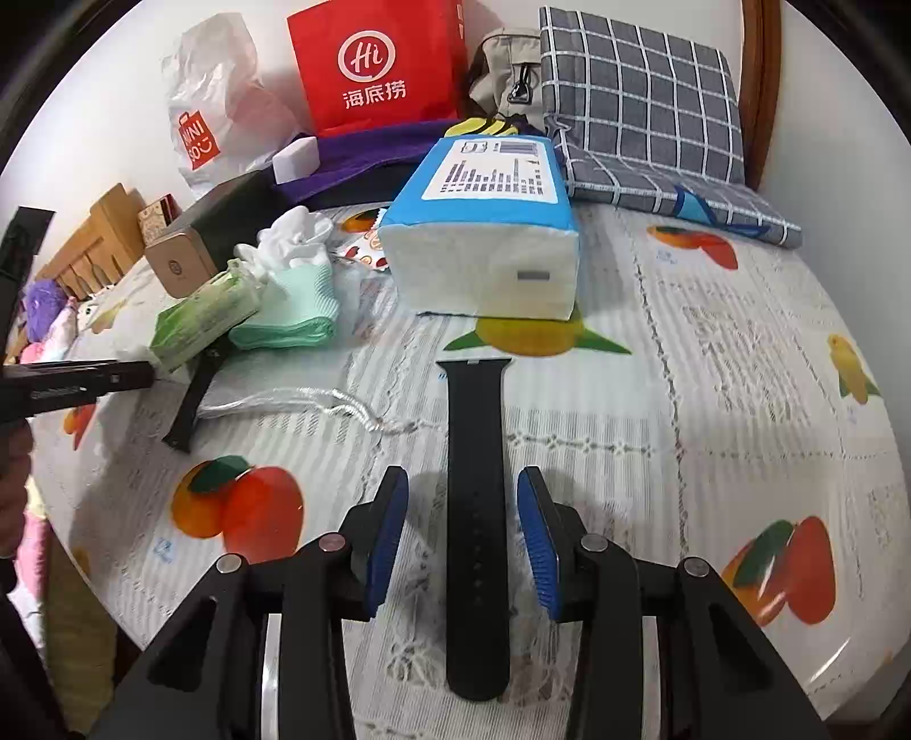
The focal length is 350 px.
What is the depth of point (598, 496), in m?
0.118
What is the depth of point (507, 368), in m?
0.156
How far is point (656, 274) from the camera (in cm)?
19.3
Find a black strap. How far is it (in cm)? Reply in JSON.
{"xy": [476, 510], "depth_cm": 12.0}
